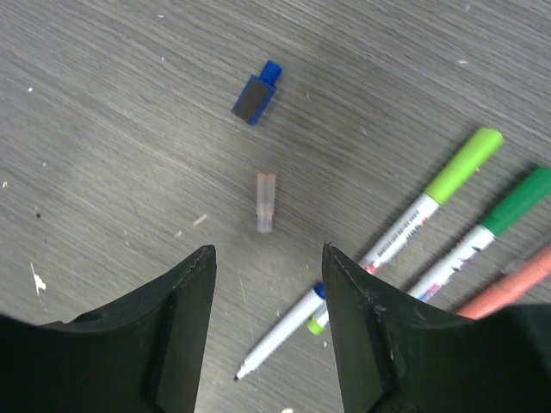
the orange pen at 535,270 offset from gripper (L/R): 138 mm right.
